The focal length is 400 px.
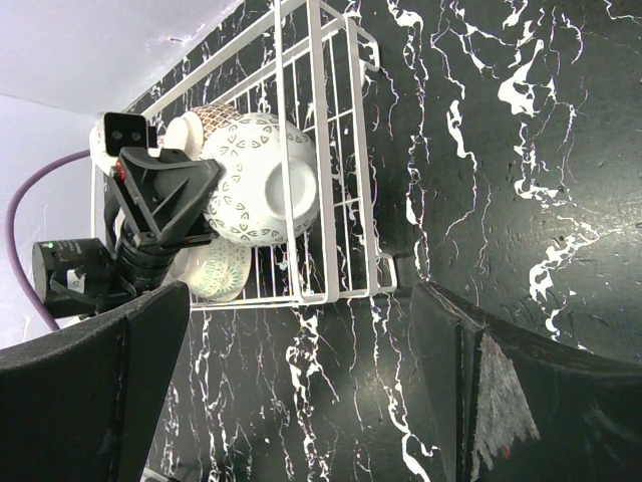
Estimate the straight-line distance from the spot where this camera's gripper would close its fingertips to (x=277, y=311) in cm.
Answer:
35.3

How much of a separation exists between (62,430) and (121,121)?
0.369 meters

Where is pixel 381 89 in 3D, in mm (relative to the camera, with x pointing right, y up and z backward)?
(61, 156, -398)

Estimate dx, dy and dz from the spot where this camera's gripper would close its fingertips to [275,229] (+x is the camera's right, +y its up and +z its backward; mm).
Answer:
(-29, 29, -168)

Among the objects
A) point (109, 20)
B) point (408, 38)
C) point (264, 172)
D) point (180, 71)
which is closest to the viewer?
point (264, 172)

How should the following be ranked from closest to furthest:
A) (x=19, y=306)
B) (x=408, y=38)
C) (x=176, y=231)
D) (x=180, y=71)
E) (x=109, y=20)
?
(x=176, y=231) < (x=408, y=38) < (x=109, y=20) < (x=180, y=71) < (x=19, y=306)

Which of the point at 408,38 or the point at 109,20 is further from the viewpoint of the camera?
the point at 109,20

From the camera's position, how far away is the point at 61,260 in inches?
13.49

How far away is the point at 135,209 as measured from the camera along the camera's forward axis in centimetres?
34.3

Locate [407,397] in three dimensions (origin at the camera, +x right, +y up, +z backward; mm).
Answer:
(81, -143, -368)

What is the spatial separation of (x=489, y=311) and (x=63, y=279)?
366 mm

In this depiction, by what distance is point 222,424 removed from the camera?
0.564 m

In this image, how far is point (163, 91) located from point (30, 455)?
76.1 cm

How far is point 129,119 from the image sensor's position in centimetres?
38.1

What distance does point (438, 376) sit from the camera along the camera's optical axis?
0.119m

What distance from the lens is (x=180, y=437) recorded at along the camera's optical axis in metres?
0.642

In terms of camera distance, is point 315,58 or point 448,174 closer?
point 315,58

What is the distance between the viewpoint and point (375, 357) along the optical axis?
0.394m

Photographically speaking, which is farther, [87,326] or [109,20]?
[109,20]

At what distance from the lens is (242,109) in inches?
21.65

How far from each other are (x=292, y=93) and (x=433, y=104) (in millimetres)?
196

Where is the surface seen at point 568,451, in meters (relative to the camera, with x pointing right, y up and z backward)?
(0.041, -0.034, -0.064)

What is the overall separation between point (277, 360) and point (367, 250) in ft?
0.745

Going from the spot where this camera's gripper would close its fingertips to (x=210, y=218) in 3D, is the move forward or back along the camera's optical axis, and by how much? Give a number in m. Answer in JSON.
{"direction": "forward", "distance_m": 0.172}

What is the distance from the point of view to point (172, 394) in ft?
2.168

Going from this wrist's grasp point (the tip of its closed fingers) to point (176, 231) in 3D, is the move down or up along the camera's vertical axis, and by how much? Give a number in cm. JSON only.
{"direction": "up", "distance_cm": 2.8}

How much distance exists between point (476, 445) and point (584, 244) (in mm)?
244
